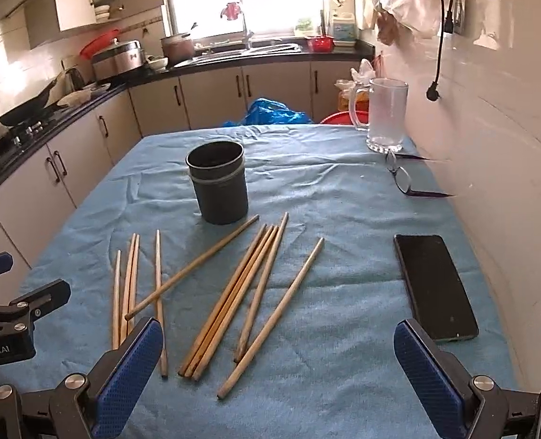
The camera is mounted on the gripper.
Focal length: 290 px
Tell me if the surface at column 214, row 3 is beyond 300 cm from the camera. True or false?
false
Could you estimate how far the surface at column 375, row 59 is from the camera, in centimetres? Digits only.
123.5
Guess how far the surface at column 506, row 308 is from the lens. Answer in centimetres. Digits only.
38.0
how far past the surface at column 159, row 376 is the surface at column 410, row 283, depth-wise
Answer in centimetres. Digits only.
5.9
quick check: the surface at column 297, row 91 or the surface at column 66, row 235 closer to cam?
surface at column 66, row 235
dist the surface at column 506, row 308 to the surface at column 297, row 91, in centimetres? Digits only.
142.7
